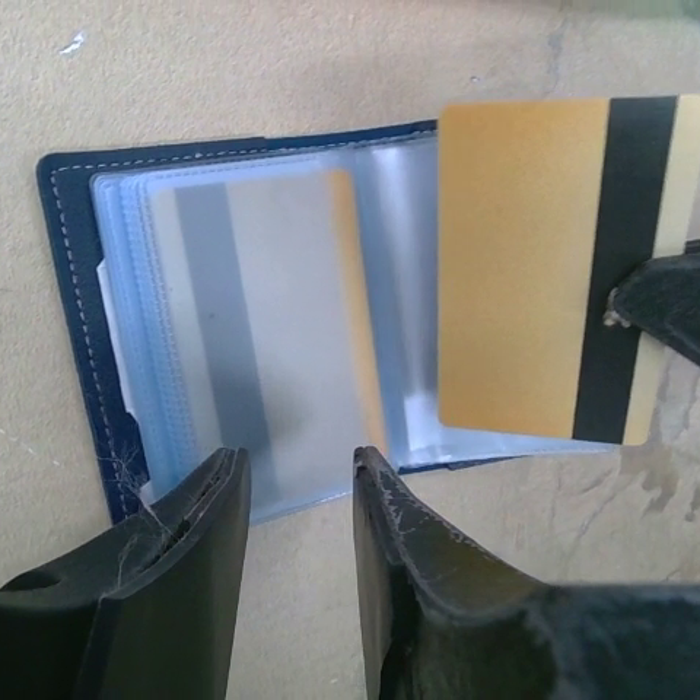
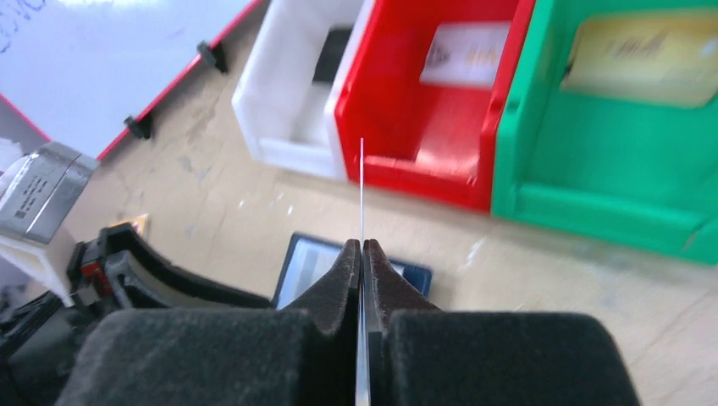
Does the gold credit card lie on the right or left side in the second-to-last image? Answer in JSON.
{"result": "right"}

